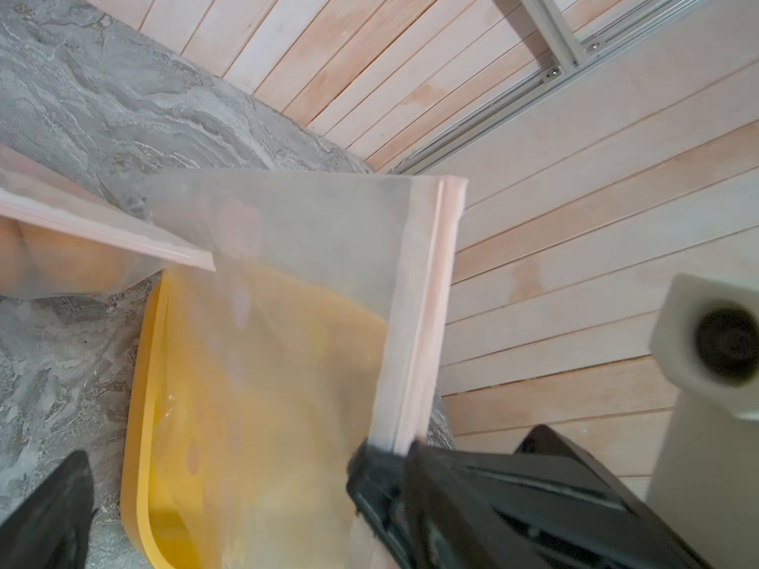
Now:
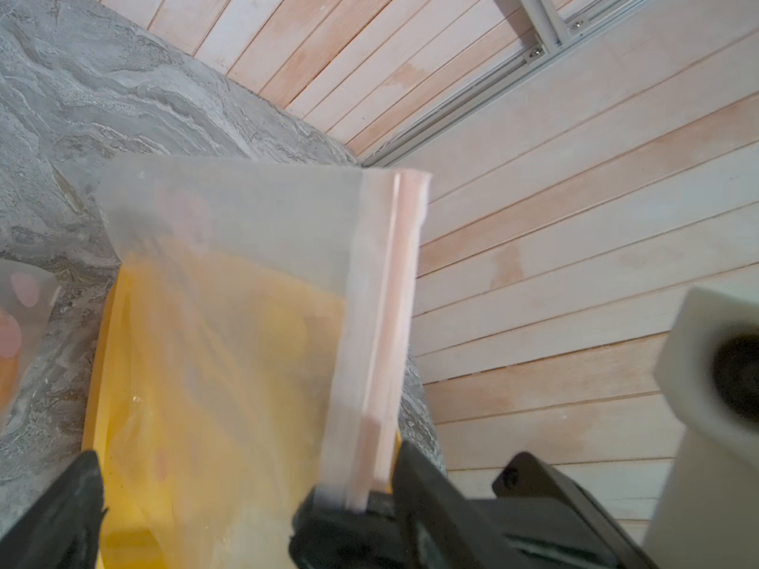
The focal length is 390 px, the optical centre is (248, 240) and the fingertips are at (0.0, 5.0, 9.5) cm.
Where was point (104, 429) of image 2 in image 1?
[151, 416]
